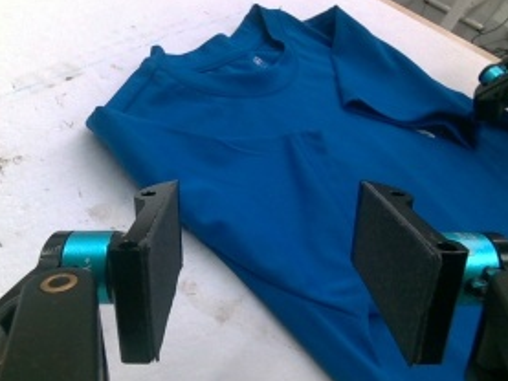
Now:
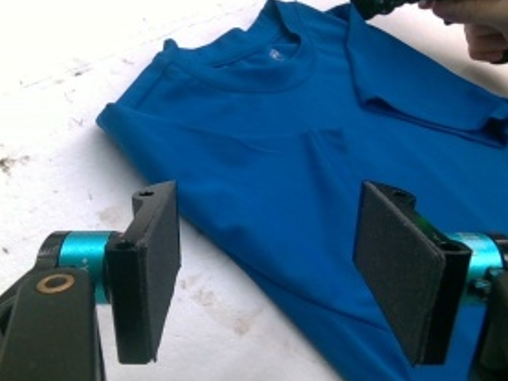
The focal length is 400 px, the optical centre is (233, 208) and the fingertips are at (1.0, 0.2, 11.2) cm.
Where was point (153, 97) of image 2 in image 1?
[141, 100]
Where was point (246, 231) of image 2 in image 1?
[228, 227]
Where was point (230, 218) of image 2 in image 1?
[213, 215]
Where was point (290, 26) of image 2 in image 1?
[273, 33]
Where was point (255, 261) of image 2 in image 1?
[236, 253]
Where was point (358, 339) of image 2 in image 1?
[331, 326]
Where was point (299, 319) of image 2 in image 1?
[277, 308]
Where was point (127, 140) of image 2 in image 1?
[116, 141]
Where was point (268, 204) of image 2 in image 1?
[250, 201]
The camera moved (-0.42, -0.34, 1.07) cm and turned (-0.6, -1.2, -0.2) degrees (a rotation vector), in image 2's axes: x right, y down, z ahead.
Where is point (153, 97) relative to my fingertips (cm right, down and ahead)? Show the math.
Match in image 1: (141, 100)
Lens distortion: small
Without the rotation = (141, 100) rotated by (0.6, 1.2, 0.2) degrees = (150, 96)
Shift in x = 150 − 153 = -3 px, too small to triangulate
Depth ≈ 21.5 cm
Right of the camera = (x − centre x) × depth / focal length = (153 − 233) × 21.5 / 400 = -4.3 cm
Down from the camera = (y − centre y) × depth / focal length = (97 − 208) × 21.5 / 400 = -6.0 cm
From the fingertips = (right, down, depth) − fingertips = (-4.3, -6.0, 21.5) − (1.0, 0.2, 11.2) = (-5.3, -6.2, 10.3) cm
If I closed now, would that point be between the fingertips? no
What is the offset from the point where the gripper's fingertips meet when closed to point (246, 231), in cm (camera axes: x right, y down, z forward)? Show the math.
Match in image 1: (228, 227)
Lens distortion: small
Without the rotation = (228, 227) rotated by (0.6, 1.2, 0.2) degrees = (236, 223)
Shift in x = 236 − 246 = -10 px
Pixels from centre = 236 − 233 = 3 px
Depth = (focal length × move right − pixels from centre × move ahead) / shift = (400 × (-0.42) − 3 × 1.07) / (-10) = (-168 − 3.21) / (-10) = -171.21 / (-10) = 17.1 cm
Right of the camera = (x − centre x) × depth / focal length = (246 − 233) × 17.1 / 400 = 0.6 cm
Down from the camera = (y − centre y) × depth / focal length = (231 − 208) × 17.1 / 400 = 1.0 cm
From the fingertips = (right, down, depth) − fingertips = (0.6, 1.0, 17.1) − (1.0, 0.2, 11.2) = (-0.4, 0.8, 5.9) cm
If I closed now, would that point be between the fingertips? no
